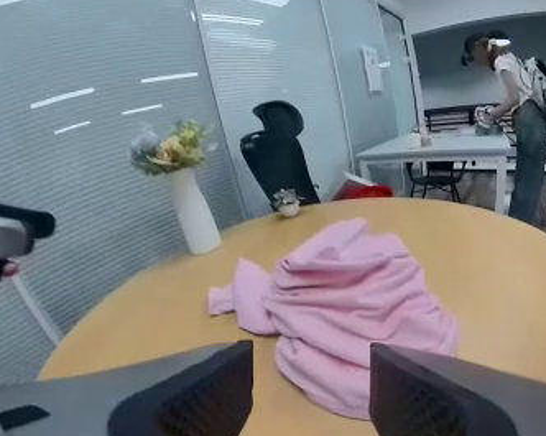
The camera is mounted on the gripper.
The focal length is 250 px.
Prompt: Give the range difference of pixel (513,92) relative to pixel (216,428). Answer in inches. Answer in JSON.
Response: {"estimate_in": 40.2}

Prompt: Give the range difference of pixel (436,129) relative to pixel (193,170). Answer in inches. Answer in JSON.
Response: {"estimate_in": 101.5}

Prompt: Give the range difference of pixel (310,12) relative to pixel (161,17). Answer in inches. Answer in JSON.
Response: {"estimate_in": 22.7}

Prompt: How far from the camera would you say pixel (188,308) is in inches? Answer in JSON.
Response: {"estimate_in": 17.2}

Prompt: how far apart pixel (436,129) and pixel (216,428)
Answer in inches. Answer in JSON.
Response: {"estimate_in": 170.1}

